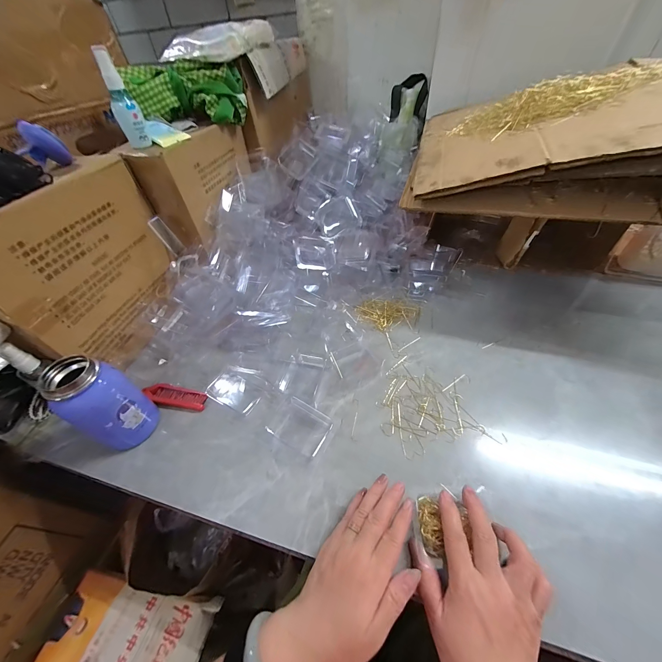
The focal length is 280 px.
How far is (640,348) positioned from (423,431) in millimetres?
413

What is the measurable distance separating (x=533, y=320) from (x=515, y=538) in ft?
1.256

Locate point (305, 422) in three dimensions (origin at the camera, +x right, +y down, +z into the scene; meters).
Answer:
(-0.037, 0.133, 0.408)

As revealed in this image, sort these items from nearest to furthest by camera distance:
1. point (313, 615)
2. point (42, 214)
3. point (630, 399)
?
point (313, 615) → point (42, 214) → point (630, 399)

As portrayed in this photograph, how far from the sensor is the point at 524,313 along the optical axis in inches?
20.84

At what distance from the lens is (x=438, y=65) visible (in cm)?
65.6

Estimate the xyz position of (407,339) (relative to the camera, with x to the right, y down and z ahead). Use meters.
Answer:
(0.139, 0.015, 0.504)

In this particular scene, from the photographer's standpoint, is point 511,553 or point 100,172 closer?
point 511,553

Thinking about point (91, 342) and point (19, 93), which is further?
point (19, 93)

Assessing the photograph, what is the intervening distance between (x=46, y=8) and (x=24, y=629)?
3.471ft

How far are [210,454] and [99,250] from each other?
35.9cm

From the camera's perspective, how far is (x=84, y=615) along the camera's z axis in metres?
0.485

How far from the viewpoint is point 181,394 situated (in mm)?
447

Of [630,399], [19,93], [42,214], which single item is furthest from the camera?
[19,93]

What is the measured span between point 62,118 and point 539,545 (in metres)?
0.987

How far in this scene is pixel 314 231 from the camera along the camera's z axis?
62.0 cm

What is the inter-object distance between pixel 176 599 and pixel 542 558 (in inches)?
22.63

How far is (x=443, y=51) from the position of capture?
0.637 meters

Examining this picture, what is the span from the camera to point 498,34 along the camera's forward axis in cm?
61.8

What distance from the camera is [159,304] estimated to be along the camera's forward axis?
53.5 centimetres

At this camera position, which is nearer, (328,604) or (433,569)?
(328,604)

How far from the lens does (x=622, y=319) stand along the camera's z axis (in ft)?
1.705

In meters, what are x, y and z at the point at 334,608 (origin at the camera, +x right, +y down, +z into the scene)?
(0.003, 0.243, 0.245)
